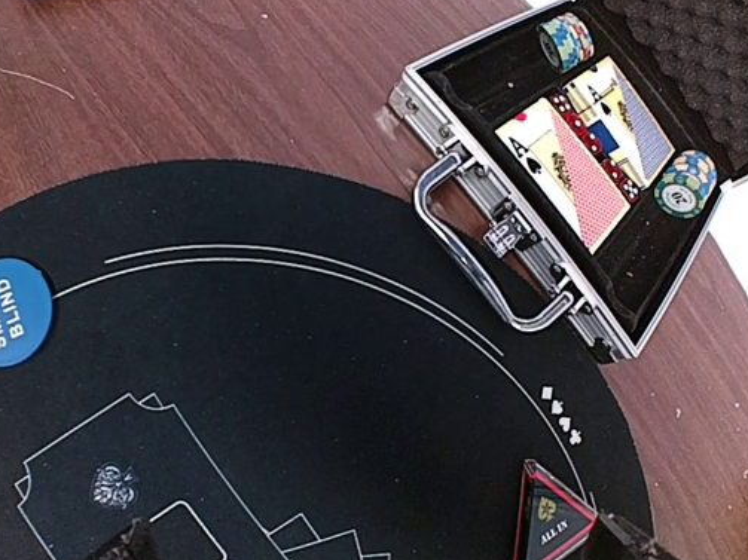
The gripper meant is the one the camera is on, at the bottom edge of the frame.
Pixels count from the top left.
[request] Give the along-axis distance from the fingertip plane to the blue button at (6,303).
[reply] about 10.2 cm
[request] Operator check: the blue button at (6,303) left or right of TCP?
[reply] left
